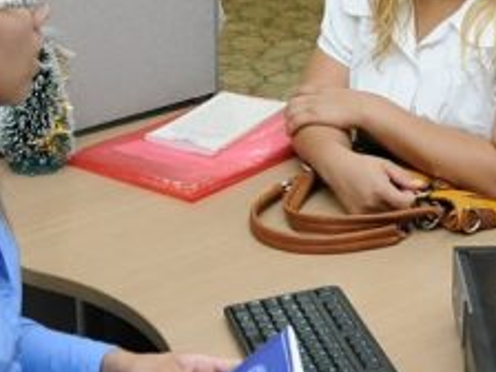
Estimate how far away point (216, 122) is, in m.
2.084
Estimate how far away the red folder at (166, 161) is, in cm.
194.7
